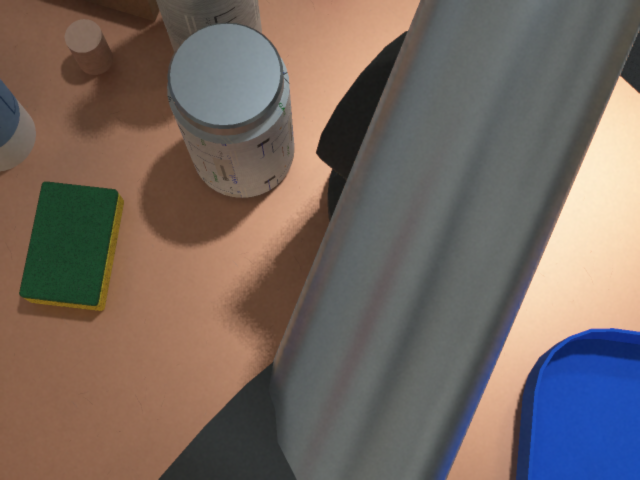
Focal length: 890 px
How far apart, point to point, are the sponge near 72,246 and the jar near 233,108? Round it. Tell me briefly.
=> Estimated: 7 in.
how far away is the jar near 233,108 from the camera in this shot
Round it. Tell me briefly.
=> Estimated at 22 in.
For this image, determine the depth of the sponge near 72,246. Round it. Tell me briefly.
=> Its depth is about 26 in.
